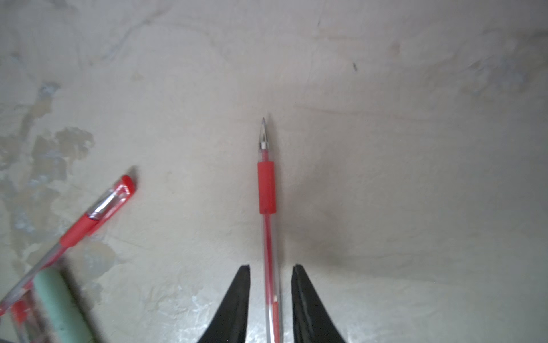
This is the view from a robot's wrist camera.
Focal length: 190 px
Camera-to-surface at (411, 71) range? The camera is 11.3 centimetres from the surface at (411, 71).
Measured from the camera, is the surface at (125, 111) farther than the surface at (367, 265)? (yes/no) yes
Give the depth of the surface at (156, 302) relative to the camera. About 13.3 centimetres.
